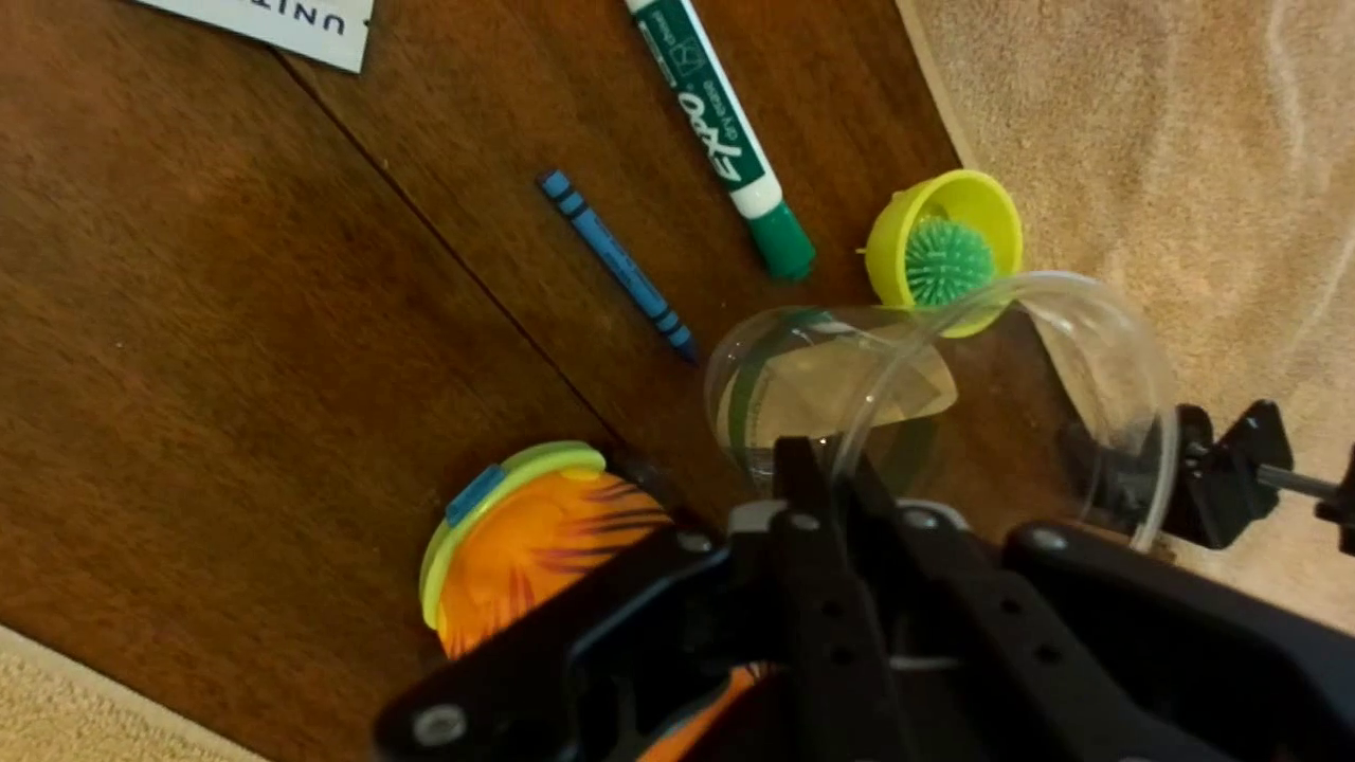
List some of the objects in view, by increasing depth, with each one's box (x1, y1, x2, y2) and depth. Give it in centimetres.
- orange toy: [435, 467, 753, 762], 22.1 cm
- green dry erase marker: [626, 0, 815, 280], 24.1 cm
- blue crayon: [538, 169, 699, 364], 24.5 cm
- green spiky ball: [904, 218, 995, 307], 28.2 cm
- yellow plastic cup: [862, 169, 1023, 338], 28.8 cm

